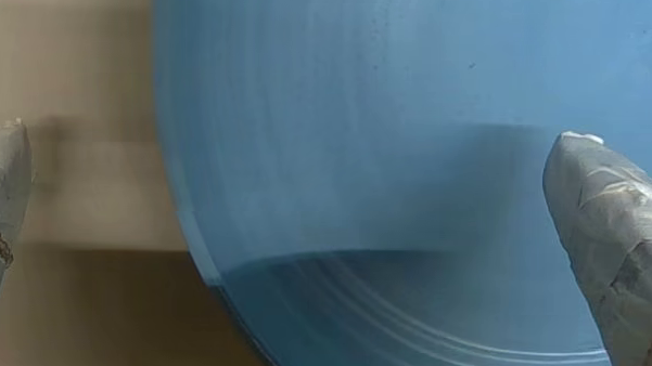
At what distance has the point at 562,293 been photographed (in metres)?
0.173

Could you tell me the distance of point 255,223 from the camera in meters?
0.143

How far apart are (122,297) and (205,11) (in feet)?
0.211

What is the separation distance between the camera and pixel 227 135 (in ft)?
0.452

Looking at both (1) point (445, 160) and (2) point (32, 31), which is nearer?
(2) point (32, 31)

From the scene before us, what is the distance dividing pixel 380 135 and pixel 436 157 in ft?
0.047

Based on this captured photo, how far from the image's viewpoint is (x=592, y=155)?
143mm

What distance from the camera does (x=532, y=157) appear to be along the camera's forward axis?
162 millimetres

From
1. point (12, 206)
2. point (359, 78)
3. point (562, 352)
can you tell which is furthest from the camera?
point (562, 352)

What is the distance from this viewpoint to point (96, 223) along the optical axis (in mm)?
142

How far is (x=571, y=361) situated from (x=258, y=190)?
8.9cm

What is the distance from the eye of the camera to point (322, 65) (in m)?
0.143

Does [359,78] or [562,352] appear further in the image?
[562,352]

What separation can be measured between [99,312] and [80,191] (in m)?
0.029

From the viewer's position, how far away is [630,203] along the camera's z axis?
125 millimetres

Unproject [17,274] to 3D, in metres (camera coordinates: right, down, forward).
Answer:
(-0.066, 0.020, 0.142)

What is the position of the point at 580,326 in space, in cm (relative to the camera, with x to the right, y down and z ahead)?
(6.0, 3.4, 17.5)

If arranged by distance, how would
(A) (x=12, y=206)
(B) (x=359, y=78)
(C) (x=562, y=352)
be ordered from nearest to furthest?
1. (A) (x=12, y=206)
2. (B) (x=359, y=78)
3. (C) (x=562, y=352)

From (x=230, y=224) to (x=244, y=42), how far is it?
0.117 feet

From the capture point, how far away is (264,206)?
144 mm

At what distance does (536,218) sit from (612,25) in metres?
0.044

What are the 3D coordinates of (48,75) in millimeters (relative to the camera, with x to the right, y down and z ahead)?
(-53, -20, 128)

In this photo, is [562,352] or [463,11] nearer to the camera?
[463,11]
